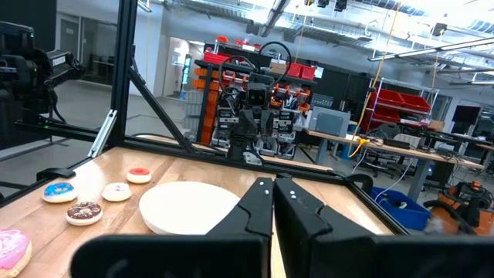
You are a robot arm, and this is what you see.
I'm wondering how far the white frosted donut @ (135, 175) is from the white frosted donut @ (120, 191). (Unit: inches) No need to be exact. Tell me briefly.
Around 3in.
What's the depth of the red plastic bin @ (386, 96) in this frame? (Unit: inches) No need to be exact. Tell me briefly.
137in, roughly.
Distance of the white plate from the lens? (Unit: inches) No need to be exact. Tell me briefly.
18in or so.
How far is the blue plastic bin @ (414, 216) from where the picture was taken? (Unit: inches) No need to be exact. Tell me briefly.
88in or so.
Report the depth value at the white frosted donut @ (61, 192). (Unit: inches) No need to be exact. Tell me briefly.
I'd say 17in.
